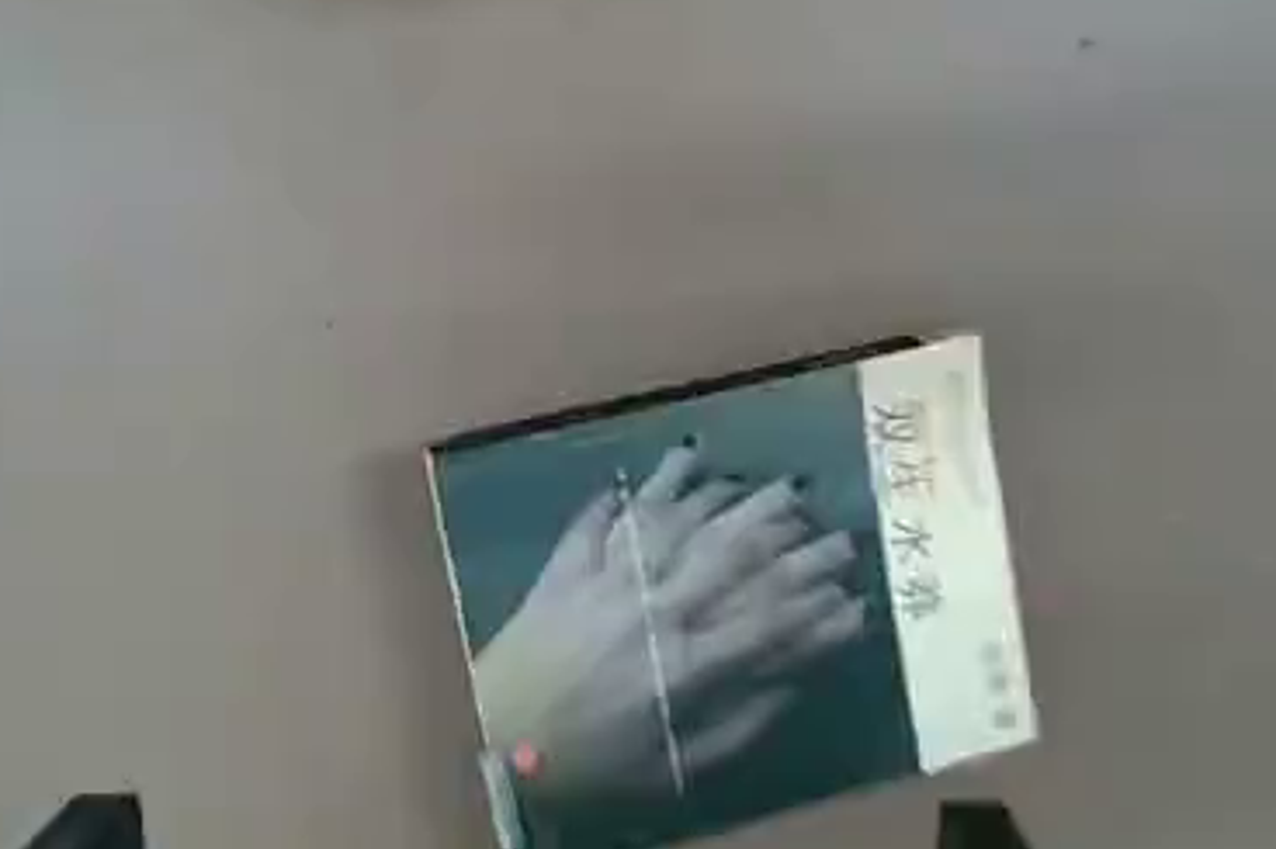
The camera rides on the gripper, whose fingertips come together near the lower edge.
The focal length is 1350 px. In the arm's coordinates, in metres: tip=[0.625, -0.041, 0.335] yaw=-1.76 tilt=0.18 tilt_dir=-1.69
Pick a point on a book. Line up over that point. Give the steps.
Book: at (729, 601)
Spot straight below the gripper: (447, 418)
Offset right in the picture ≈ 0.099 m
Offset up in the picture ≈ -0.067 m
Picture right, in the arm's axes = (cos(yaw), sin(yaw)) = (cos(-1.76), sin(-1.76)) = (-0.188, -0.982)
Picture up, in the arm's axes = (-sin(yaw), cos(yaw)) = (0.982, -0.188)
Move = offset right × picture right + offset up × picture up = 0.099 × (-0.188, -0.982) + (-0.067) × (0.982, -0.188) = (-0.084, -0.085) m
New position = tip + move = (0.625, -0.041) + (-0.084, -0.085) = (0.541, -0.126) m
Length of the move = √((-0.084)² + (-0.085)²) = 0.120 m
Lined up before moving (within 0.02 m)? 0.120 ≥ 0.02, so no
